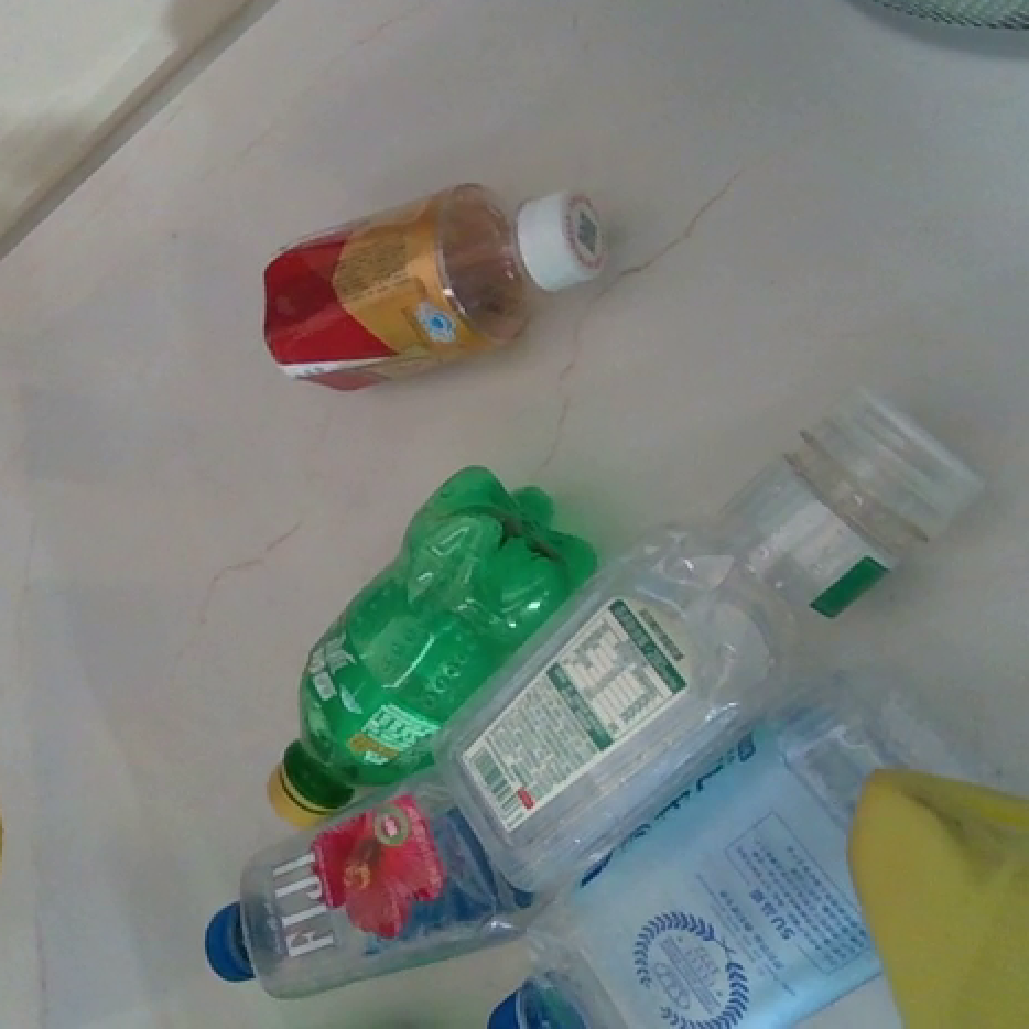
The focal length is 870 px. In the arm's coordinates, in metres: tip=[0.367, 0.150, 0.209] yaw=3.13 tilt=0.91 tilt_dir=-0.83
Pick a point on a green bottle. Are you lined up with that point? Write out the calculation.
Green bottle: at (483, 571)
Where the gripper would land, going straight down: (824, 715)
Gap right in the image ~ -0.096 m
Gap up in the image ~ 0.037 m
Image right, in the arm's axes = (cos(yaw), sin(yaw)) = (cos(3.13), sin(3.13)) = (-1.000, 0.012)
Image up, in the arm's axes = (-sin(yaw), cos(yaw)) = (-0.012, -1.000)
Move = gap right * image right + gap up * image up = -0.096 * (-1.000, 0.012) + 0.037 * (-0.012, -1.000) = (0.096, -0.038) m
Target = tip + move = (0.367, 0.150) + (0.096, -0.038) = (0.463, 0.112) m
Length of the move = sqrt(0.096**2 + (-0.038)**2) = 0.103 m
Lined up (within 0.02 m)? 0.103 >= 0.02, so no
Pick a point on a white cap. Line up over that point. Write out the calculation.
White cap: at (560, 225)
Where the gripper would land, going straight down: (824, 715)
Gap right in the image ~ -0.071 m
Gap up in the image ~ 0.144 m
Image right, in the arm's axes = (cos(yaw), sin(yaw)) = (cos(3.13), sin(3.13)) = (-1.000, 0.012)
Image up, in the arm's axes = (-sin(yaw), cos(yaw)) = (-0.012, -1.000)
Move = gap right * image right + gap up * image up = -0.071 * (-1.000, 0.012) + 0.144 * (-0.012, -1.000) = (0.069, -0.145) m
Target = tip + move = (0.367, 0.150) + (0.069, -0.145) = (0.436, 0.005) m
Length of the move = sqrt(0.069**2 + (-0.145)**2) = 0.161 m
Already lined up (within 0.02 m)? 0.161 >= 0.02, so no
